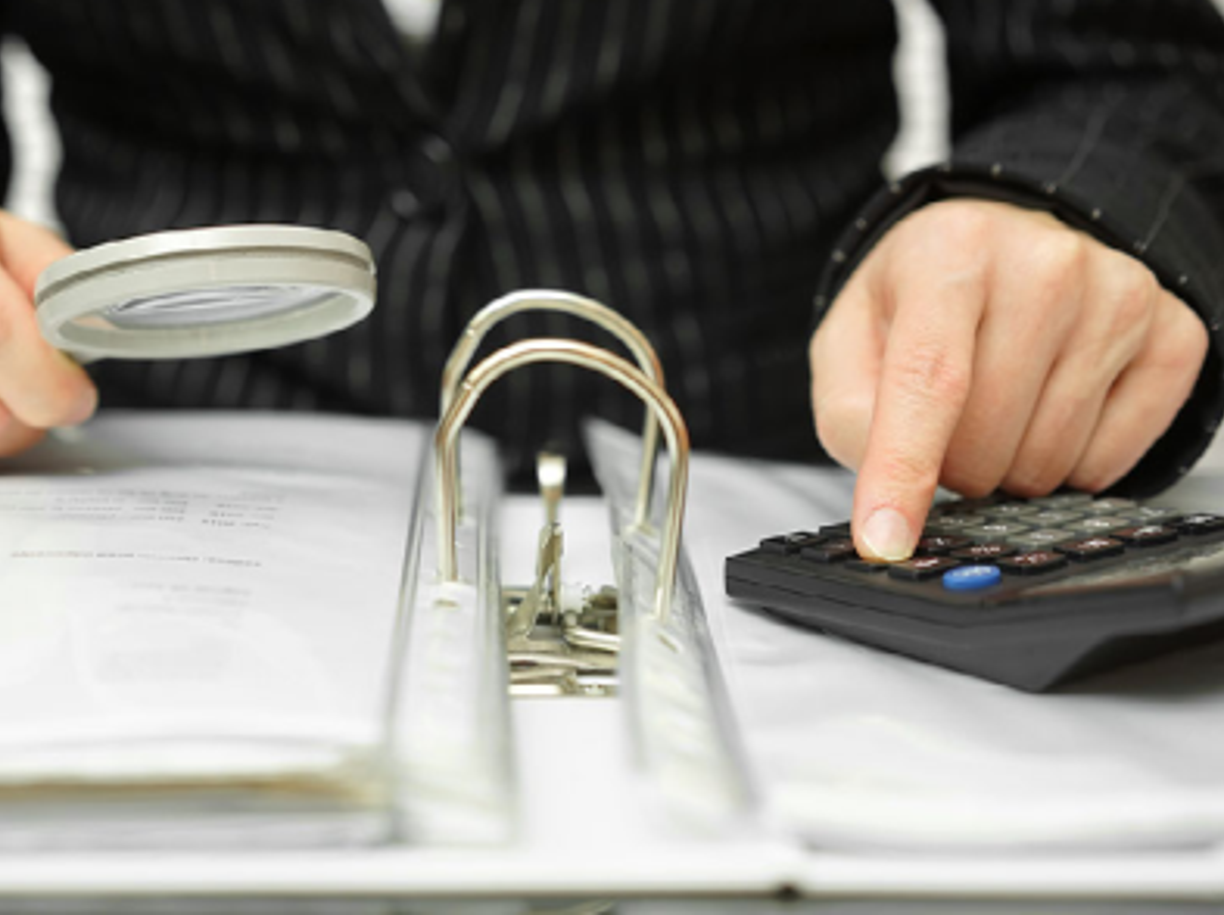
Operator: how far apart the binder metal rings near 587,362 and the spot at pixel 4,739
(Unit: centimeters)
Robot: It's about 17.1 centimetres.
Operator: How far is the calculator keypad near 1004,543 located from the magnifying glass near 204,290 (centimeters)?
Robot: I'd say 21.3 centimetres.
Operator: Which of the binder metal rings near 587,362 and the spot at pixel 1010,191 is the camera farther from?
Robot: Looks like the spot at pixel 1010,191.
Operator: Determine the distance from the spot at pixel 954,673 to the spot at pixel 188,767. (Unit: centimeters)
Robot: approx 18.4 centimetres
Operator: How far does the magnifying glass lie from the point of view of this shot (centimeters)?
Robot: 49.6 centimetres or so.
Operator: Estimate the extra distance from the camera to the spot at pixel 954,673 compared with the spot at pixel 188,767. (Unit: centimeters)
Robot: Just about 6.6 centimetres.
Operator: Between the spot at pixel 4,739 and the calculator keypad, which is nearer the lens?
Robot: That would be the spot at pixel 4,739.
